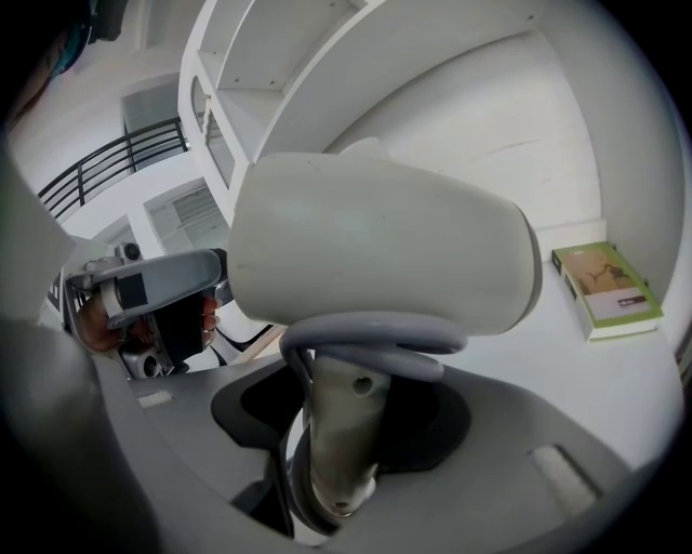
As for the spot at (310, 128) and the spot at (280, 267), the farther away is the spot at (310, 128).
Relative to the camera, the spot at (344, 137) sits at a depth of 40 centimeters.
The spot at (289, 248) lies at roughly 5 centimeters from the camera.
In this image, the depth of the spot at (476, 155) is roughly 25 centimeters.
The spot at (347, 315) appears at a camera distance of 5 centimeters.
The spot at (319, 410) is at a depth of 7 centimeters.
